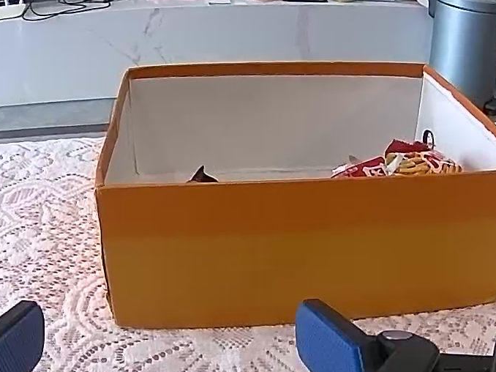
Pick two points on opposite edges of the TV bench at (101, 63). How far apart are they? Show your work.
True size ~ 29.9 cm
Edges: (95, 10), (106, 99)
Size in pixels = sqrt((106 - 95)**2 + (99 - 10)**2) = 90 px
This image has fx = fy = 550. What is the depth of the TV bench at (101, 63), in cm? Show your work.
Distance = focal length * true size / size in pixels = 550 * 29.9 / 90 = 182.7 cm
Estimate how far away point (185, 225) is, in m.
0.321
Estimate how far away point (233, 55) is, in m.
1.736
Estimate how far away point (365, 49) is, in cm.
171.4
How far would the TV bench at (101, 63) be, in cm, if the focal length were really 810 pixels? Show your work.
Distance = focal length * true size / size in pixels = 810 * 29.9 / 90 = 269.1 cm
